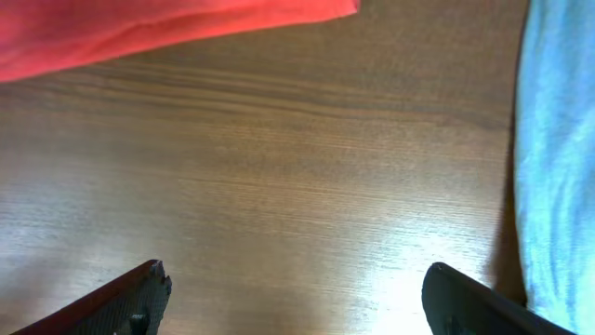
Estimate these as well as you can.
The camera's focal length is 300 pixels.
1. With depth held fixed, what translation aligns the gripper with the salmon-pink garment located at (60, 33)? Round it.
left by 22 cm, up by 7 cm
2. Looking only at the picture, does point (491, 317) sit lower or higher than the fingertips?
lower
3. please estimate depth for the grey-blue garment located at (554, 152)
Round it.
26 cm
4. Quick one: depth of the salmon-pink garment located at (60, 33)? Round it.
28 cm
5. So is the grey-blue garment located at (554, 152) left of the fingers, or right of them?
right
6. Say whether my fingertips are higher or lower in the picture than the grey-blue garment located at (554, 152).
lower
